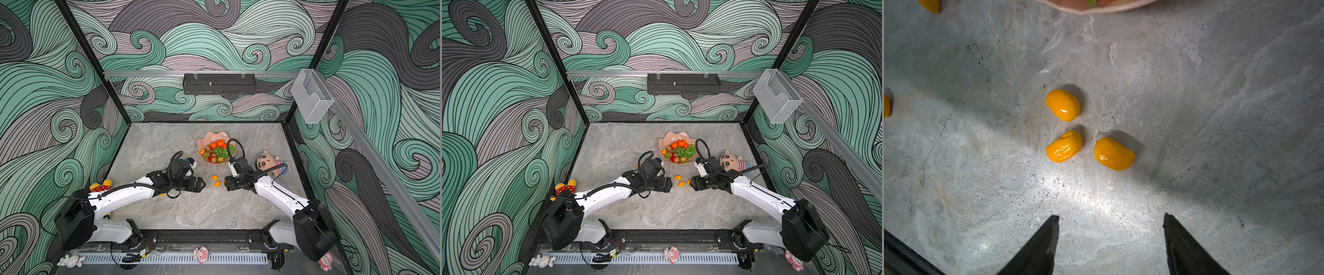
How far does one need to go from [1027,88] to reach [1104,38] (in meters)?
0.105

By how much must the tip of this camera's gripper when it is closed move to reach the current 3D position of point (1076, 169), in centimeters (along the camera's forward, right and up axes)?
(7.8, -3.6, 1.6)

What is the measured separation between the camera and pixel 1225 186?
142 mm

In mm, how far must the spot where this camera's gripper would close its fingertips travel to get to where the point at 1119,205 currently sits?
71

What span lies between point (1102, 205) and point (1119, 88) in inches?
4.65

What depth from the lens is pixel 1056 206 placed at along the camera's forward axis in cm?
17.8

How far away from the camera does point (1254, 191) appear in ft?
0.450

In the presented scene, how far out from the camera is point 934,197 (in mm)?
218

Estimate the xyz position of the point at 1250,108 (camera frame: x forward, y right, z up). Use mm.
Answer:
(137, 127, 23)

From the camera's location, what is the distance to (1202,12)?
0.477 feet

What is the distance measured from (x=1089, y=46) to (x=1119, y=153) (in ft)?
0.373

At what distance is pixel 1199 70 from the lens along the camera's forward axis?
14.6 cm

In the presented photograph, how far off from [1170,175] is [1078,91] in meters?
0.126

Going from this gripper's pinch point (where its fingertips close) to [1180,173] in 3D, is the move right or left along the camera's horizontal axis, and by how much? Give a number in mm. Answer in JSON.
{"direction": "right", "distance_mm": 70}

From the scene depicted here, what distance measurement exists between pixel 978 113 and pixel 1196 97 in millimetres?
257

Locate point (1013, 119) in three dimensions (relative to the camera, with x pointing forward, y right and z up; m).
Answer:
(0.190, -0.116, 0.019)

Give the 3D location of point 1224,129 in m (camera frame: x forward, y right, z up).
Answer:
(0.142, 0.107, 0.006)

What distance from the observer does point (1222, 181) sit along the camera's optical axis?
0.142 m

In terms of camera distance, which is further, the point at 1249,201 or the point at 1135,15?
the point at 1135,15

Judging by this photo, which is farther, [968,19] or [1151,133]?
[968,19]

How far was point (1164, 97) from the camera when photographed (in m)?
0.153

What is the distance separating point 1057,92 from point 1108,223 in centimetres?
13.8

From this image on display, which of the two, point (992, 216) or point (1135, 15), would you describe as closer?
point (1135, 15)

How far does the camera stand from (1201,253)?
0.204 ft

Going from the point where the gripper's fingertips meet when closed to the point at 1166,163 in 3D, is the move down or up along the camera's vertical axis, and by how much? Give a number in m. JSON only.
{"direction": "up", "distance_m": 0.026}
